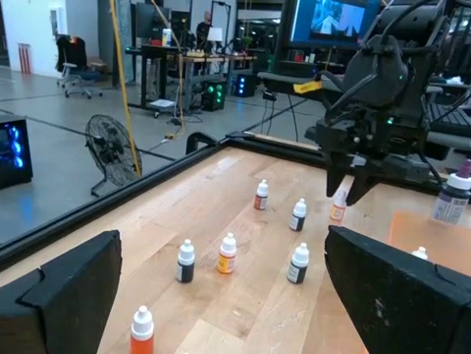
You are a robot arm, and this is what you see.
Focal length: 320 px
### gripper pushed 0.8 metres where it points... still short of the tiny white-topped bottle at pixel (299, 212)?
no

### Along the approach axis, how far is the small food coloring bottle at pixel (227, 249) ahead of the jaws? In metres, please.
0.216 metres from the fingertips.

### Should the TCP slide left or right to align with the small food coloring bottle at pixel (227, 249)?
Right, no doubt.

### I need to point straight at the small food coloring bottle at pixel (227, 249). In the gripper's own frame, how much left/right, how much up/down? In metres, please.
You'd move 0.029 metres right and 0.141 metres down.

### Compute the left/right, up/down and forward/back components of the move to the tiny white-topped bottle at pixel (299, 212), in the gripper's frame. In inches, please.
Shift 5.7 inches right, 5.7 inches down and 12.6 inches forward.

